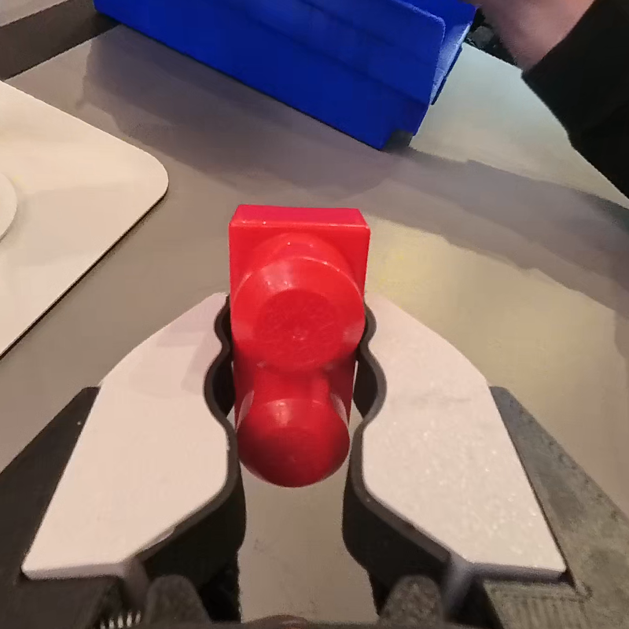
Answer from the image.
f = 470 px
**Please tell me the depth of the spot at 484,362 as seen from the camera.
(A) 9 cm (B) 5 cm (C) 16 cm (D) 28 cm**
D

**Guess how far the spot at 575,437 is from the lens.
(A) 27 cm (B) 17 cm**
A

**Does the gap between the lens and the spot at 467,624 exceed 10 cm?
(A) Yes (B) No**
B

**the spot at 36,451 vs the spot at 252,424, which is further away
(A) the spot at 252,424 (B) the spot at 36,451**
A

